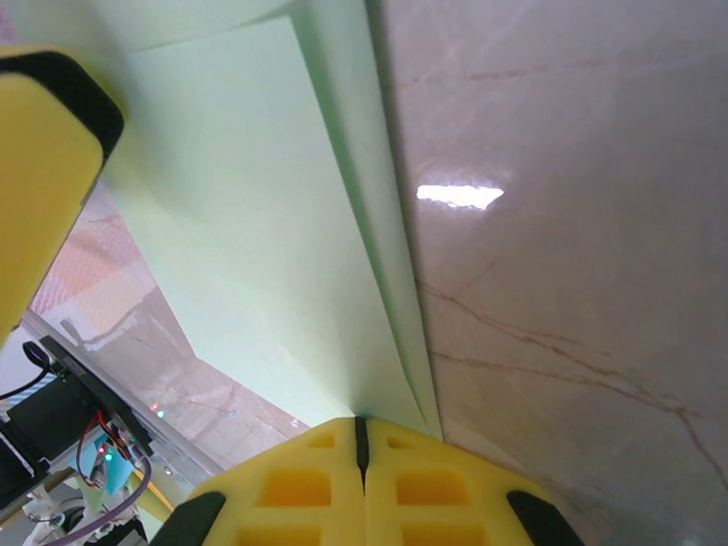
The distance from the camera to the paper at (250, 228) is 8.0 cm.
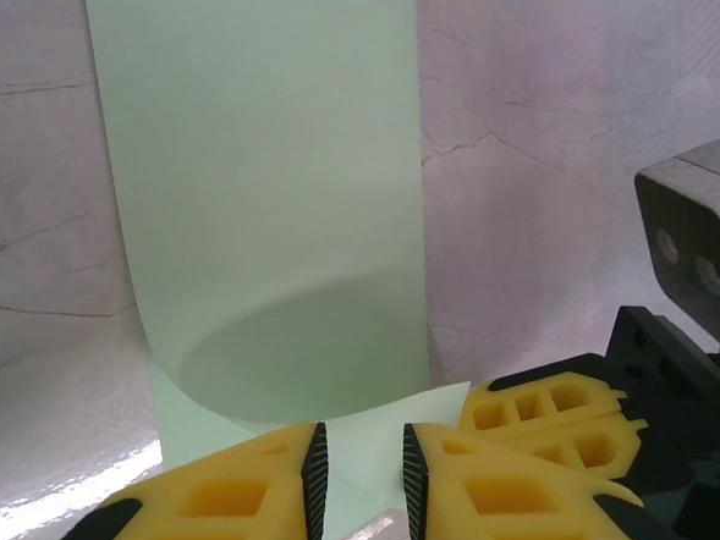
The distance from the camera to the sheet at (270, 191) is 13.6 cm.
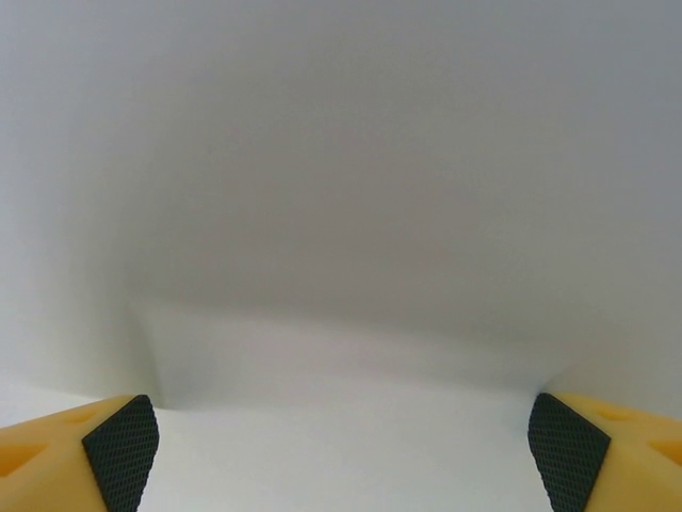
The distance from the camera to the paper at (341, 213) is 7.9 cm.
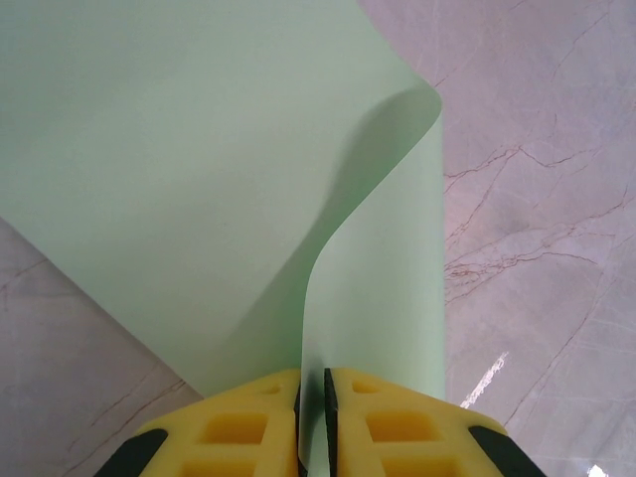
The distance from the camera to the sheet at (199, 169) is 8.5 cm.
